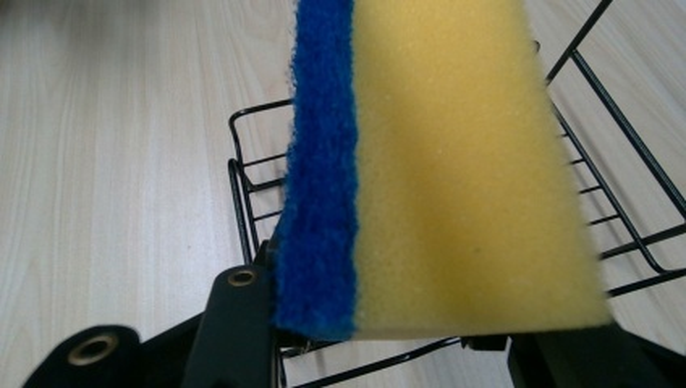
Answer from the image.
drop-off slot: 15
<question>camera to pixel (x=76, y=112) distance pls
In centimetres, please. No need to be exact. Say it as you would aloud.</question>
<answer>Twenty-seven centimetres.</answer>
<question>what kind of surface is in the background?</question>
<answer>a pale wood-grain surface</answer>
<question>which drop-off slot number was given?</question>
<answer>slot 15</answer>
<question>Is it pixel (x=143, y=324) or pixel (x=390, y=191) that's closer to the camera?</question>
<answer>Pixel (x=390, y=191).</answer>
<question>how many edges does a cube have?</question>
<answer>A cube has 12 edges.</answer>
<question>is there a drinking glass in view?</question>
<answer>No, there's no drinking glass in view.</answer>
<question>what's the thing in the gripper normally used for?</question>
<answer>scrubbing and washing dishes</answer>
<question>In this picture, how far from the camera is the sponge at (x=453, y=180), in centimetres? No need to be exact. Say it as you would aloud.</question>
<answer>Six centimetres.</answer>
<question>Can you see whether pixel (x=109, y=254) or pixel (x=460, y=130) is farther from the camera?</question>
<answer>Pixel (x=109, y=254).</answer>
